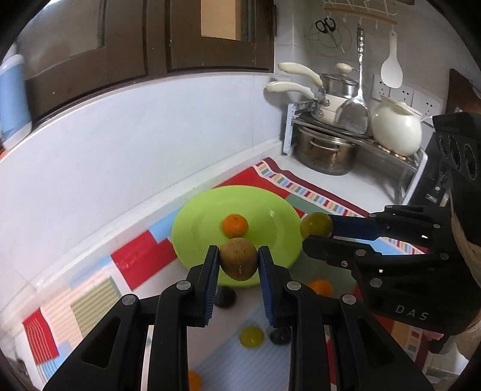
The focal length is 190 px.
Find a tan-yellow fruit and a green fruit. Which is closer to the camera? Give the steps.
Tan-yellow fruit: pixel (239, 261), depth: about 10.4 cm
Green fruit: pixel (318, 223), depth: about 13.9 cm
Depths: 10.4 < 13.9
Closer to the camera: tan-yellow fruit
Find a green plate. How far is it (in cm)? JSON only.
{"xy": [273, 220], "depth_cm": 32.4}
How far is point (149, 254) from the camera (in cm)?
26.8
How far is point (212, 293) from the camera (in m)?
0.087
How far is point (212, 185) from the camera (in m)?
0.378
